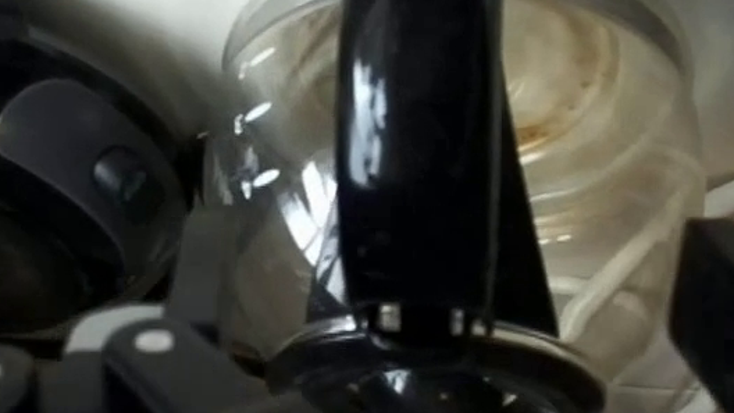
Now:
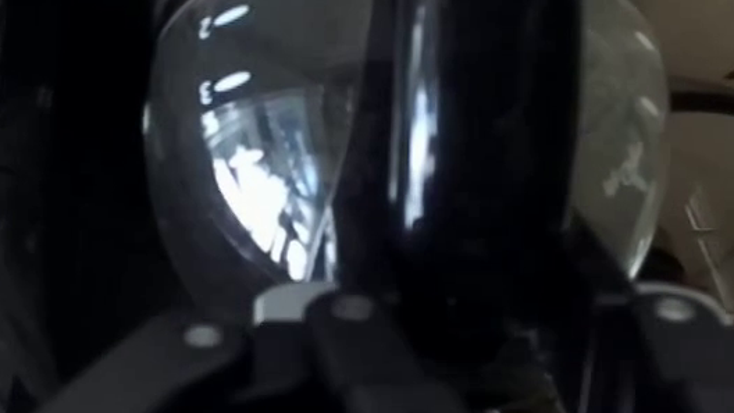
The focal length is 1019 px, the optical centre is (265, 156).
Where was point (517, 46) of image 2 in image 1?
moved
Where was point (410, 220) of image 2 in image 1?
moved
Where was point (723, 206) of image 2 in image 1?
out of view
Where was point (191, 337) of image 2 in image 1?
on the gripper
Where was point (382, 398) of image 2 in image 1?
on the gripper
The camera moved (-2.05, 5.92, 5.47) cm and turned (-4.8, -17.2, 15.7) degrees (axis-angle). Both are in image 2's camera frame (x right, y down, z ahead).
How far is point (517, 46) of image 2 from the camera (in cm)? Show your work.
Same point in image 1: it moved, so can't triangulate
Depth ≈ 13.5 cm
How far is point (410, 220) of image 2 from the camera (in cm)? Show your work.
Same point in image 1: it moved, so can't triangulate
Depth ≈ 14.4 cm
